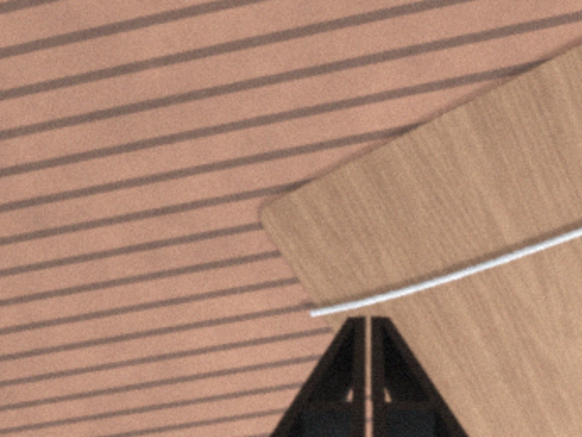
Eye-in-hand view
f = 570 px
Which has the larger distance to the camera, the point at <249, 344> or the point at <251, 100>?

The point at <249, 344>

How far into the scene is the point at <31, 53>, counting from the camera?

41.0 cm

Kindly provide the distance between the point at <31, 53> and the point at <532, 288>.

39.4 cm

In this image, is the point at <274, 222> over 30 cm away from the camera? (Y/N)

Y

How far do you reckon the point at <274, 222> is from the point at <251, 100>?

9.0 cm

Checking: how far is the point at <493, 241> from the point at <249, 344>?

21.8 cm

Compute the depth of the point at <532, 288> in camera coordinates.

42.7 cm

